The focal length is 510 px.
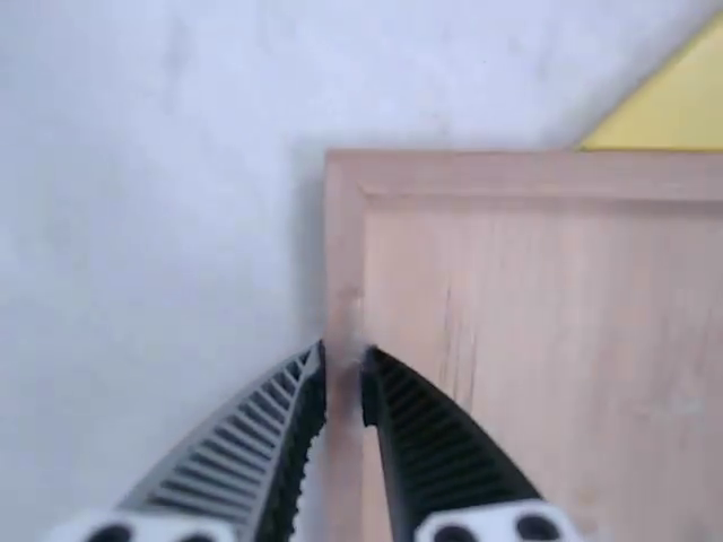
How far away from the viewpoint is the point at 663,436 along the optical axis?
0.130 meters

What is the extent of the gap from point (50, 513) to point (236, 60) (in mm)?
131

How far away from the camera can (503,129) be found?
12.2 centimetres

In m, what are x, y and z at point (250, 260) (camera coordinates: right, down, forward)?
(-0.028, -0.003, 0.129)

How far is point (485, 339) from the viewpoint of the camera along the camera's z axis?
128mm

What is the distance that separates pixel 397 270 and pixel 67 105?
91mm

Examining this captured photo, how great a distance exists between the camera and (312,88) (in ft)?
0.403

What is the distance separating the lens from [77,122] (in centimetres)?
12.7

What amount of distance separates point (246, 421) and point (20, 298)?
80mm

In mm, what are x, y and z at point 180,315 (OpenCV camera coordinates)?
(-47, 11, 132)

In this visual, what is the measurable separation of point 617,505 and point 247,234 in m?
0.118

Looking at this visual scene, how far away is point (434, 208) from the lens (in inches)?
4.84

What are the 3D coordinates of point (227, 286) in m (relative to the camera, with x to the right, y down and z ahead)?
(-0.034, 0.004, 0.130)

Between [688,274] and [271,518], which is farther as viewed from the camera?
[688,274]

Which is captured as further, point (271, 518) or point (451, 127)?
point (451, 127)

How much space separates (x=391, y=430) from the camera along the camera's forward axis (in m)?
0.099

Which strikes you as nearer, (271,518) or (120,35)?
(271,518)

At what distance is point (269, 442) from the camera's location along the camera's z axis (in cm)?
9.3

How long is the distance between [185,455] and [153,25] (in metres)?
0.099

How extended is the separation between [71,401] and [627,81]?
0.160 m

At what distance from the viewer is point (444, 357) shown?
129 millimetres
